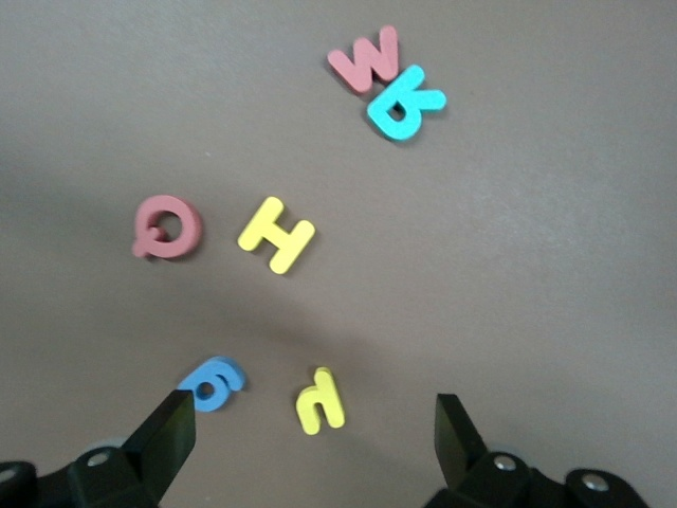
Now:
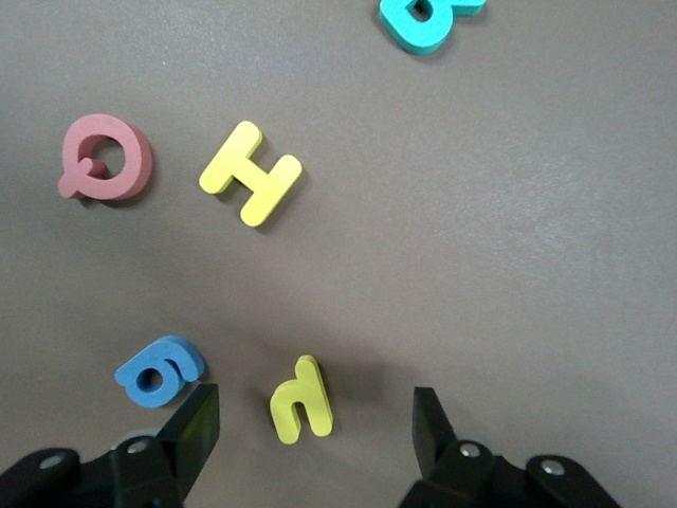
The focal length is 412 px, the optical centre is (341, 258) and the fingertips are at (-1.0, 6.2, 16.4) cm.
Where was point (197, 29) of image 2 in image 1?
[233, 128]
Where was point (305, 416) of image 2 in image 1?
[323, 413]
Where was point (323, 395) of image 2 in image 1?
[336, 396]
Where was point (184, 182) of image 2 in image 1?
[226, 241]
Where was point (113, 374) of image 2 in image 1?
[176, 387]
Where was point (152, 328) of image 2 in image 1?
[205, 351]
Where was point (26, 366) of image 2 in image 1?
[108, 383]
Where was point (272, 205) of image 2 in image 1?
[293, 258]
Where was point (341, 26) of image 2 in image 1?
[339, 123]
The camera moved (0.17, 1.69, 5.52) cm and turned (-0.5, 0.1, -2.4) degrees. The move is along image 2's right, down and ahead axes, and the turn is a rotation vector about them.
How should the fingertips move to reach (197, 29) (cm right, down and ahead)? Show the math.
In image 1: (233, 128)
Lens distortion: small
Without the rotation = (233, 128) rotated by (0.5, -0.1, 2.4) degrees = (238, 120)
Disparity in y = 120 − 29 = 91 px
Pixels from centre = 120 − 258 = -138 px
Depth = (focal length × move down − pixels from centre × move ahead) ÷ disparity = (412 × 1.69 − (-138) × 5.52) ÷ 91 = (696.28 − (-761.76)) ÷ 91 = 1458.04 ÷ 91 = 16.0 cm
Right of the camera ≈ -5.7 cm
Down from the camera ≈ -9.0 cm
Offset = (right, down, depth) − fingertips = (-5.7, -9.0, 16.0) − (-1.0, 6.2, 16.4) = (-4.7, -15.2, -0.4) cm
Between the fingers? no
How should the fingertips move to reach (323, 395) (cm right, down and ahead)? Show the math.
In image 1: (336, 396)
Lens distortion: small
Without the rotation = (336, 396) rotated by (0.5, -0.1, 2.4) degrees = (330, 392)
Disparity in x = 330 − 323 = 7 px, too small to triangulate
Depth by eye ≈ 16.4 cm
Right of the camera = (x − centre x) × depth ÷ focal length = (323 − 341) × 16.4 ÷ 412 = -0.7 cm
Down from the camera = (y − centre y) × depth ÷ focal length = (395 − 258) × 16.4 ÷ 412 = 5.5 cm
Offset = (right, down, depth) − fingertips = (-0.7, 5.5, 16.4) − (-1.0, 6.2, 16.4) = (0.3, -0.7, 0.0) cm
Between the fingers? yes
